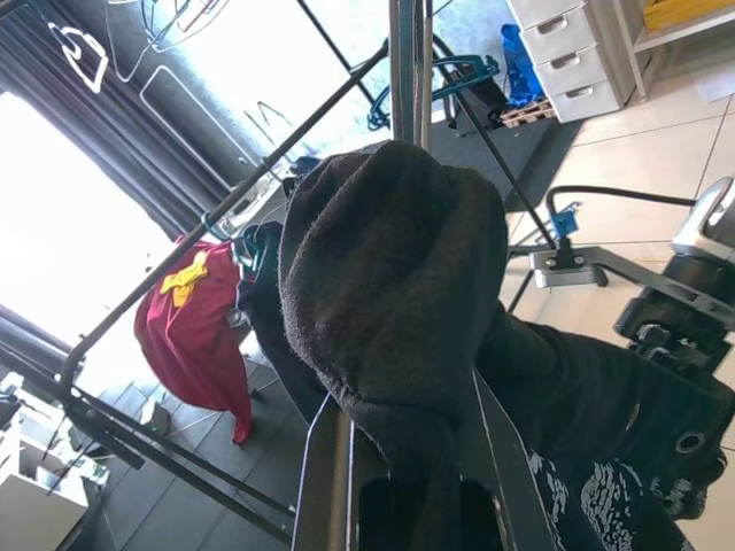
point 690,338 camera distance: 12 inches
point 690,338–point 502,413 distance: 12 inches
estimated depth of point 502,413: 3 inches
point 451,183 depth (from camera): 3 inches
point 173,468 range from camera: 36 inches
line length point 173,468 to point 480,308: 39 inches
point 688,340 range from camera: 12 inches
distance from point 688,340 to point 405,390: 12 inches
